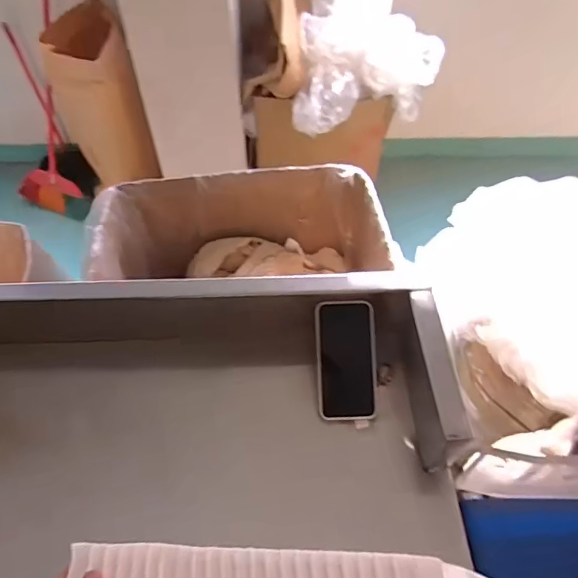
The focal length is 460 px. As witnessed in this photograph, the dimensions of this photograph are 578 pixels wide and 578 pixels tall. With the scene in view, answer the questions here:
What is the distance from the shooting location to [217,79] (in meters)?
1.452

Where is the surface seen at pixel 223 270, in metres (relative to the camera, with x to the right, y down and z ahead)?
(-0.157, -0.045, 1.109)

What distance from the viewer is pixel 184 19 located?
4.185ft

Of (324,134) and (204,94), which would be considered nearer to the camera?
(204,94)

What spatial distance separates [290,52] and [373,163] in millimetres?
507

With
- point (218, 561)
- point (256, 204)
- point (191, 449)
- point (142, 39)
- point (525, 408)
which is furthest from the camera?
point (142, 39)

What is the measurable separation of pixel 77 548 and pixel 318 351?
0.340m

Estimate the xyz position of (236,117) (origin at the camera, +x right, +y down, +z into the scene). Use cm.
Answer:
(-19.1, -61.9, 168.6)

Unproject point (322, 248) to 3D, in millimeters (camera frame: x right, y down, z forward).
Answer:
(89, -107, 1228)

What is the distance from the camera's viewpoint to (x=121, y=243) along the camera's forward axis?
3.396ft

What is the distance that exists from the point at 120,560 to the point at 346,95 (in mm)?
1526

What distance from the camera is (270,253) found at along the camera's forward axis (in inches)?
44.19

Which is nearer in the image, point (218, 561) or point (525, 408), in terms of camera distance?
point (218, 561)

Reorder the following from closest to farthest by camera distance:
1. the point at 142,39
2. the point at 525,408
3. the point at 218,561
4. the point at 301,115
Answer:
the point at 218,561
the point at 525,408
the point at 142,39
the point at 301,115

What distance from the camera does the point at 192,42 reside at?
132.7cm

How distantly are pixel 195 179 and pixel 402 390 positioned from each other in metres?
0.673

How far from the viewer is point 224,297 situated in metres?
0.600

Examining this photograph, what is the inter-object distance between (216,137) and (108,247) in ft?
2.540

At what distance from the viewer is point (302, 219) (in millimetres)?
1161

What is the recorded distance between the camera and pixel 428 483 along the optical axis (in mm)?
559

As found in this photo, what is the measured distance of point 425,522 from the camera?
0.543 m

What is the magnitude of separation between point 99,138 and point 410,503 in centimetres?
180.1

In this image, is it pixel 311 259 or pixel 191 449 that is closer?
pixel 191 449
